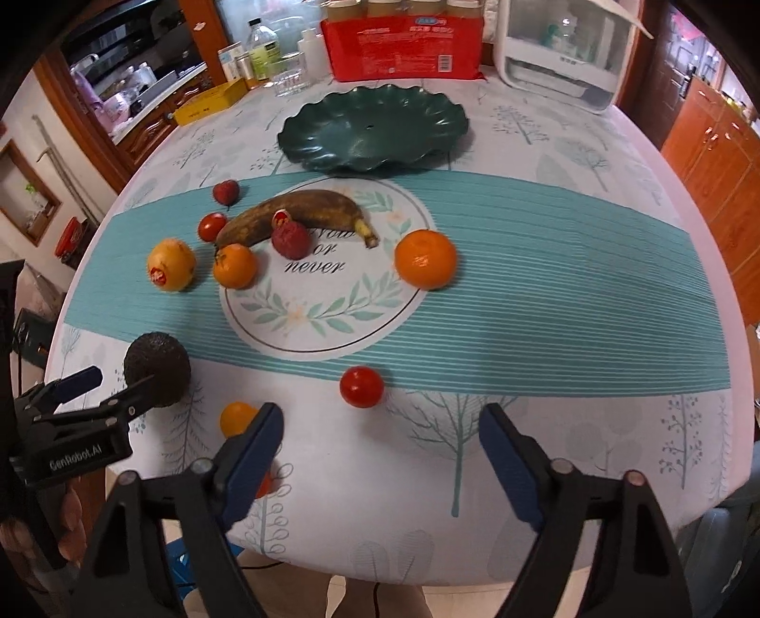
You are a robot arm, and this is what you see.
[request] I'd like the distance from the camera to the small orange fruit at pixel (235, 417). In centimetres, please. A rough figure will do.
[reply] 17 centimetres, roughly.
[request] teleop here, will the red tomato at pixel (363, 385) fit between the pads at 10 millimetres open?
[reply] no
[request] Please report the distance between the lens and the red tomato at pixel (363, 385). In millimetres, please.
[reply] 177 millimetres or so.
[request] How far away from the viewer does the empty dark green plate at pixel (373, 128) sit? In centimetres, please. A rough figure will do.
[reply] About 31 centimetres.
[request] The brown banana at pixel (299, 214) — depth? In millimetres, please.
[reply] 235 millimetres or so.
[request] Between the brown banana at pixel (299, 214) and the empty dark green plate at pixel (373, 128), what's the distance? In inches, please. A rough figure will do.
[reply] I get 7 inches.
